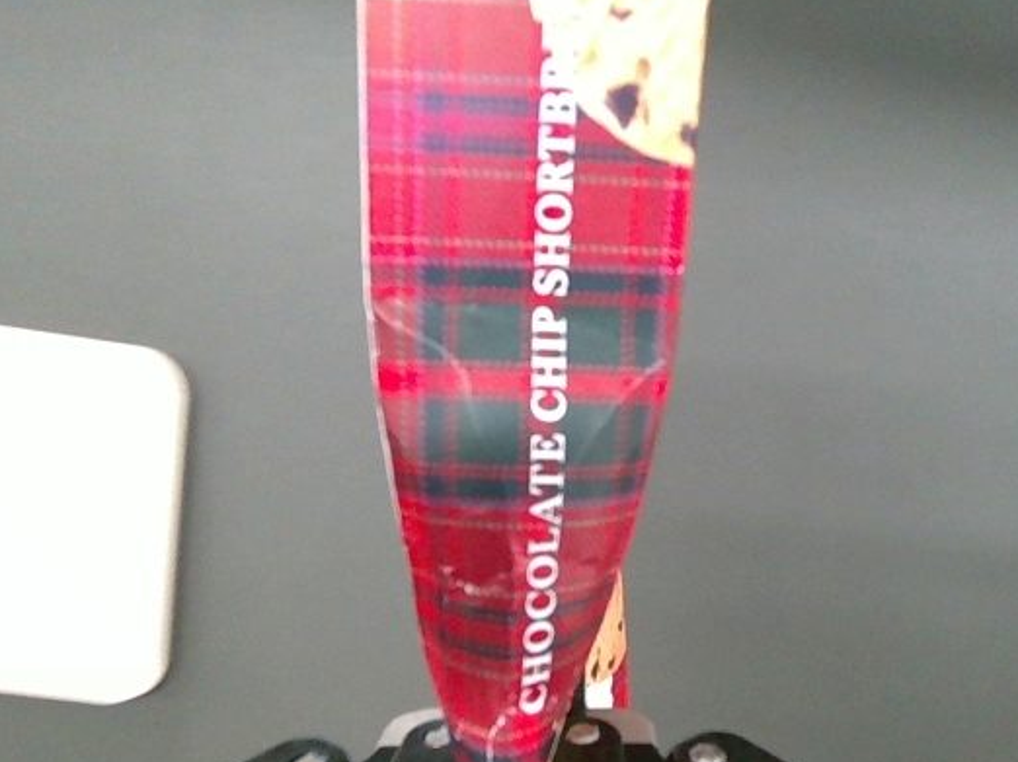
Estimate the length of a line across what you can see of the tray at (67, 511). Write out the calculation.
True size ≈ 25.2 cm
Opposite edges: (44, 698), (72, 337)
Apparent size = √((72 − 44)² + (698 − 337)²) = 362 px
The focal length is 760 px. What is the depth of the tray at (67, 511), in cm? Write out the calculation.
Depth = focal length × true size / apparent size = 760 × 25.2 / 362 = 52.9 cm
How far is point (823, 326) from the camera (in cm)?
50.5
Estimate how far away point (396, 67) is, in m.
0.084
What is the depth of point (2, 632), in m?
0.513
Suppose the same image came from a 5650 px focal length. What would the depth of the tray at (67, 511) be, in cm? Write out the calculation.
Depth = focal length × true size / apparent size = 5650 × 25.2 / 362 = 393.3 cm
